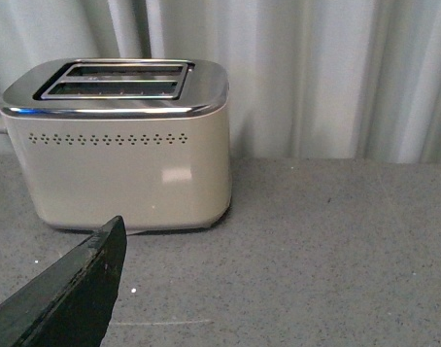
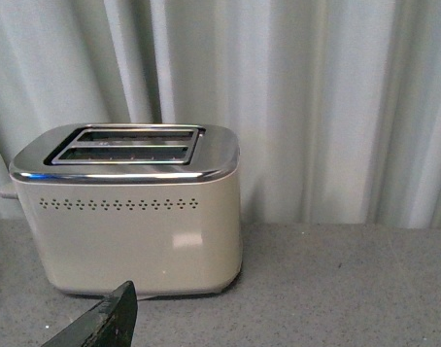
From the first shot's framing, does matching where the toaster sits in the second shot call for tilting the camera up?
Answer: yes
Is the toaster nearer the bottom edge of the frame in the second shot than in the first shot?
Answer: yes
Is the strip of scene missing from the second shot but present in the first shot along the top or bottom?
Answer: bottom
